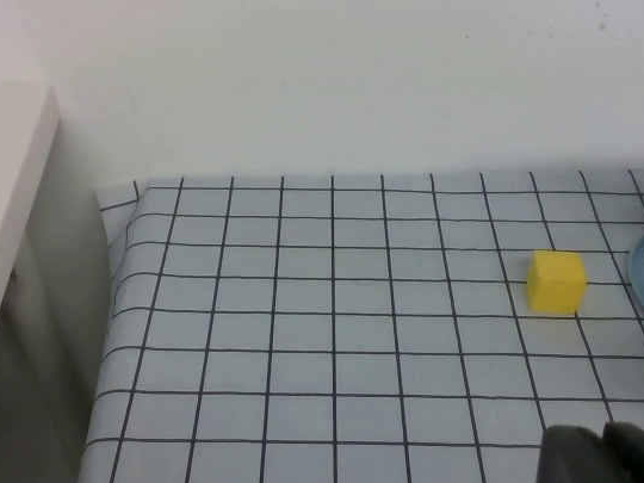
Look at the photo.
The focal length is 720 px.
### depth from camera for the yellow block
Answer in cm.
The camera is 59.4 cm from the yellow block.

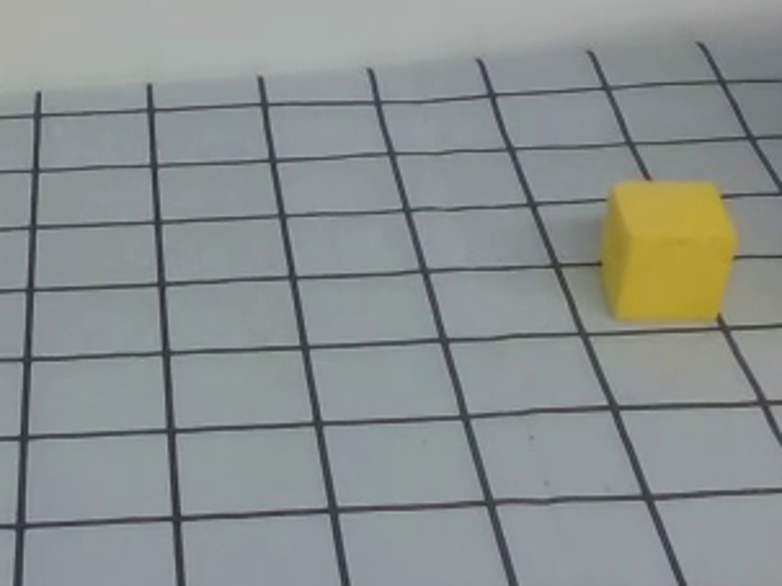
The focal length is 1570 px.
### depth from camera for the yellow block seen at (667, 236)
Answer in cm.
The camera is 56.3 cm from the yellow block seen at (667, 236).

